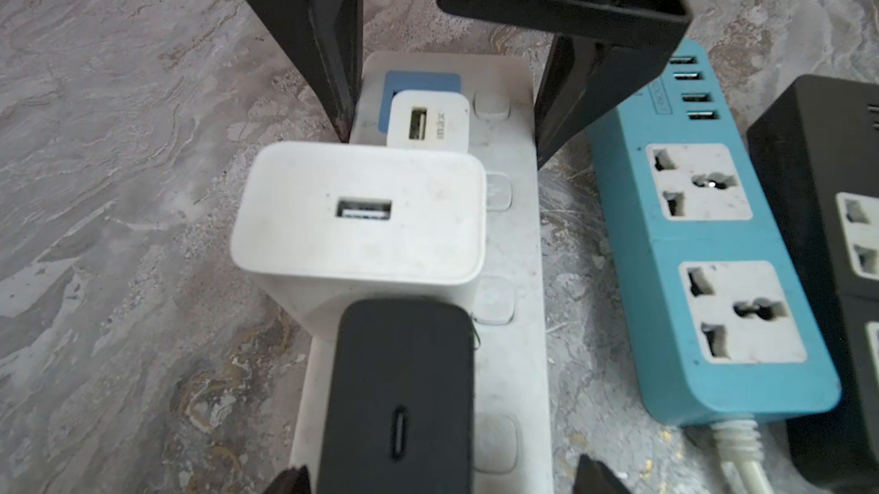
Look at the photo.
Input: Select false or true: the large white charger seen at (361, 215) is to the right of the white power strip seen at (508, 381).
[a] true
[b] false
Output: b
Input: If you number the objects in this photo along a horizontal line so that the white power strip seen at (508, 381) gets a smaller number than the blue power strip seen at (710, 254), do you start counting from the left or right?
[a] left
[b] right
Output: a
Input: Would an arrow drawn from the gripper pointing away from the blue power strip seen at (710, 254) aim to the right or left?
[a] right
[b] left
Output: b
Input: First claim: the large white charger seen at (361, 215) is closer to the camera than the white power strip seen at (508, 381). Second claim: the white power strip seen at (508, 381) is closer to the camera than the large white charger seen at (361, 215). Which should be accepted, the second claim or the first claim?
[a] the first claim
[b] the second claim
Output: a
